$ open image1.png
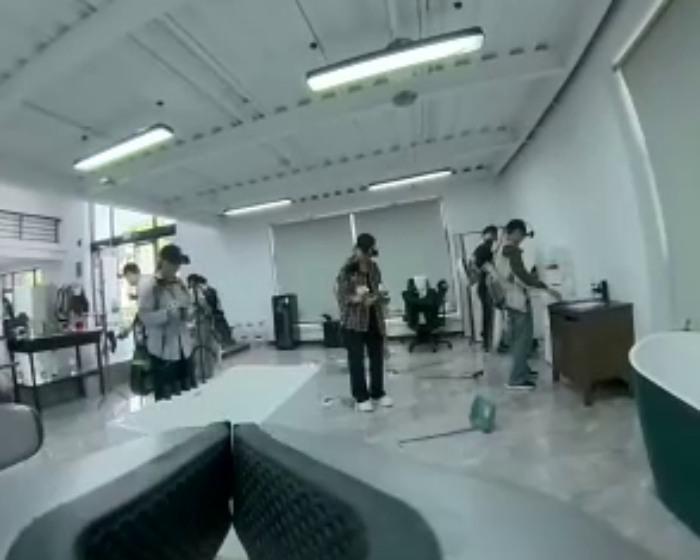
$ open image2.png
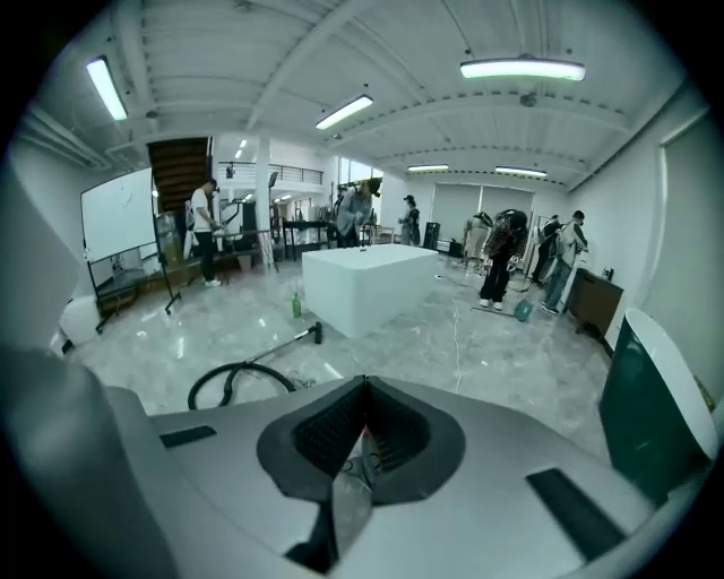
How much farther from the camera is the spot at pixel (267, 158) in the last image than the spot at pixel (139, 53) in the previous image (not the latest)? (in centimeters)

80

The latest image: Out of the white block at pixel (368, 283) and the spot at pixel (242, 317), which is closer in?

white block at pixel (368, 283)

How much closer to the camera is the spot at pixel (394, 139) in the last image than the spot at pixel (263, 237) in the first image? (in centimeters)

211

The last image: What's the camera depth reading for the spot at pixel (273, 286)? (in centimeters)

226

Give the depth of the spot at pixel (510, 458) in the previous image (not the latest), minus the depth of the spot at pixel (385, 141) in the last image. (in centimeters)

-110

